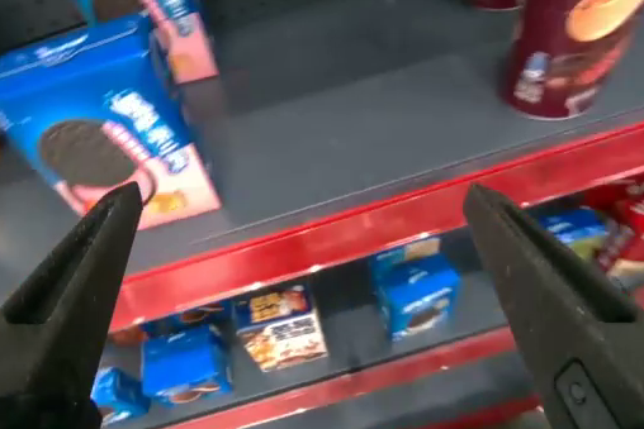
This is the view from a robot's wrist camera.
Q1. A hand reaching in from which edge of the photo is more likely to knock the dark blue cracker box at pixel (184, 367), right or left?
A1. Left.

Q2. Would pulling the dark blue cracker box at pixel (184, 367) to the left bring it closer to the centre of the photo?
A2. No.

